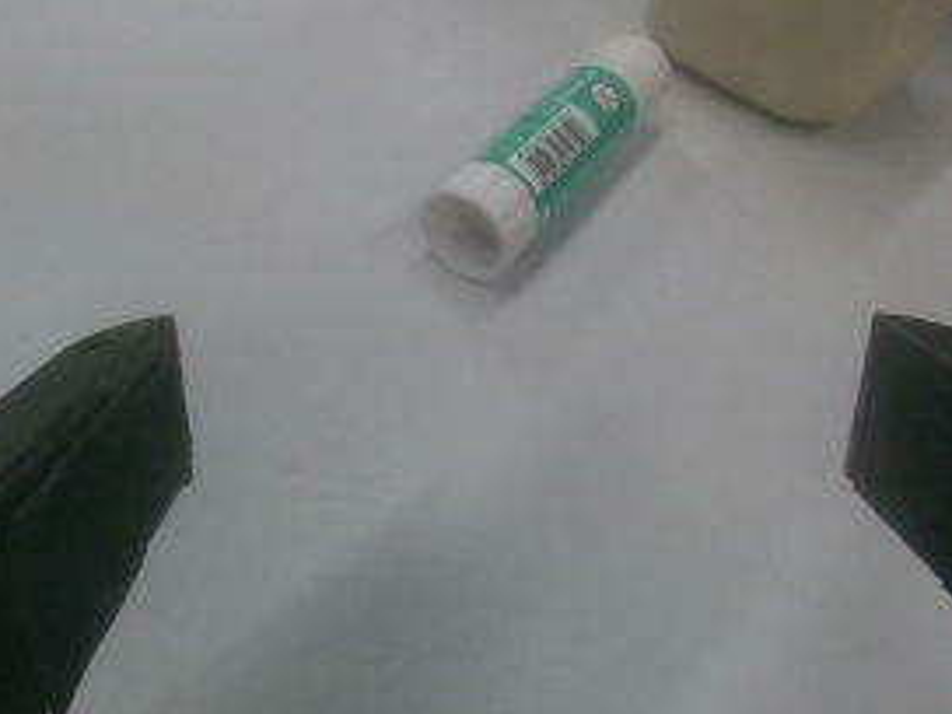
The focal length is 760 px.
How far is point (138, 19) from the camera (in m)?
0.26
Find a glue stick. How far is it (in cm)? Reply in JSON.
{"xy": [512, 187], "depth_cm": 17.5}
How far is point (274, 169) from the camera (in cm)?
20.9
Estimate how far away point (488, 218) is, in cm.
17.1
